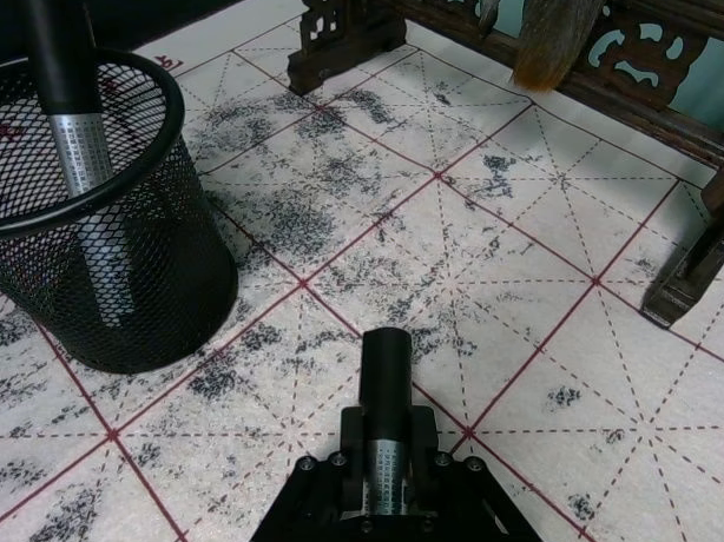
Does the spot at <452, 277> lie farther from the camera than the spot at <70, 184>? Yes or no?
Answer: Yes
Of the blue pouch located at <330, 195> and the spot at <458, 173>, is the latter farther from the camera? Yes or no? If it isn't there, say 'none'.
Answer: none
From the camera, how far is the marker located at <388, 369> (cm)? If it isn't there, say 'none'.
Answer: It's roughly 15.6 cm from the lens.
